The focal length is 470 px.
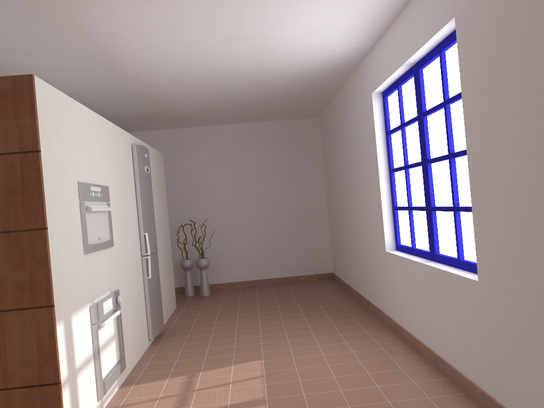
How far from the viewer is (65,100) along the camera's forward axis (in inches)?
112

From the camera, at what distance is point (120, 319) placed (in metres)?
3.50

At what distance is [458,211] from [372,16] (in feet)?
5.00

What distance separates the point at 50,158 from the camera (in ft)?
8.37

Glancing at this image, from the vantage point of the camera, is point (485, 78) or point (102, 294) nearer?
point (485, 78)

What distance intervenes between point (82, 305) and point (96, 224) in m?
0.60

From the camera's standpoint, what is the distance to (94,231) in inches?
124

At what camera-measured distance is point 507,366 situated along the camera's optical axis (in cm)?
232

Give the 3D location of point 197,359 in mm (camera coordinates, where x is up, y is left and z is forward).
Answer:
(-1284, 612, 3893)

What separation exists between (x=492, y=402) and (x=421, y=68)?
2.17 meters

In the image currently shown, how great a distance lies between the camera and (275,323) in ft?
15.9

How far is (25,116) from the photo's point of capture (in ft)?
7.95

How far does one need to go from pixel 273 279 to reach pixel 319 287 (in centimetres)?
84

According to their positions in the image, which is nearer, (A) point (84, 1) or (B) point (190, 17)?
(A) point (84, 1)

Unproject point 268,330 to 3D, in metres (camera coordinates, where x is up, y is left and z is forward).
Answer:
(-1.23, 0.04, 4.61)

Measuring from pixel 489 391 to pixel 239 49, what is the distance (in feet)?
9.76

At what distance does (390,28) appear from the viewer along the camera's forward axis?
359cm

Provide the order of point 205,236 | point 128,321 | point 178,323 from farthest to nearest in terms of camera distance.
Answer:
1. point 205,236
2. point 178,323
3. point 128,321

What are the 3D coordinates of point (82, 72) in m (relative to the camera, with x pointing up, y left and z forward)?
(1.13, 1.63, 4.05)

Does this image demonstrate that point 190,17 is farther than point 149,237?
No

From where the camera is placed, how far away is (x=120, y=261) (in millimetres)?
3720

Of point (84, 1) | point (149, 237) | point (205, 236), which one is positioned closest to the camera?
point (84, 1)

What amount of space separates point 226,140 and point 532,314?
5.63 m
